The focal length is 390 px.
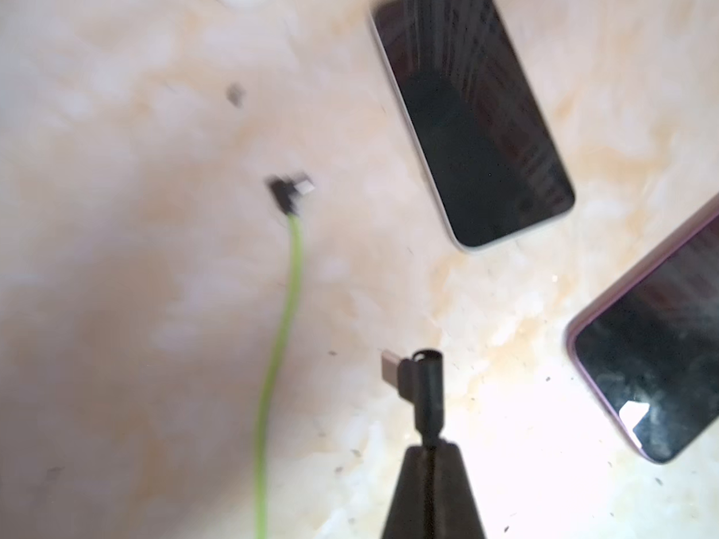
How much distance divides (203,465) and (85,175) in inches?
6.00

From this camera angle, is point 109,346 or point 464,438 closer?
point 464,438

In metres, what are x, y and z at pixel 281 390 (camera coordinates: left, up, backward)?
(0.036, -0.055, -0.202)

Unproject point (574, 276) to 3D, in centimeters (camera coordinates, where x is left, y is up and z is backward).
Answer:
(-11.5, -0.4, -19.0)

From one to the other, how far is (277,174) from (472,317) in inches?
4.97

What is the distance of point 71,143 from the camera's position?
234mm

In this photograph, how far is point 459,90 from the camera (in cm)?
20.4

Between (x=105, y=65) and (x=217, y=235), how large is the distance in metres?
0.114

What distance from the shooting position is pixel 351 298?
204mm

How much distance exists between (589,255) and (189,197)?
21.5 cm

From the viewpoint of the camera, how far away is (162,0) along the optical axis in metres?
0.242

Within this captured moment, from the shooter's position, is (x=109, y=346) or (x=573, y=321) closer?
(x=573, y=321)

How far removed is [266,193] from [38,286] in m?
0.117

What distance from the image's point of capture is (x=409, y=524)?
0.071 meters

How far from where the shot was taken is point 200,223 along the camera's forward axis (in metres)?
0.219

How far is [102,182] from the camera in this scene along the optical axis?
229 mm

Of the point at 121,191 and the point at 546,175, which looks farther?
the point at 121,191

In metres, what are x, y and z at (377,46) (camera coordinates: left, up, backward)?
(-0.012, 0.122, -0.222)

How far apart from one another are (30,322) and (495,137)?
248mm

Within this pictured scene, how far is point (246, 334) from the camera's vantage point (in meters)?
0.208

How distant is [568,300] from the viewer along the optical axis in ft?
0.620
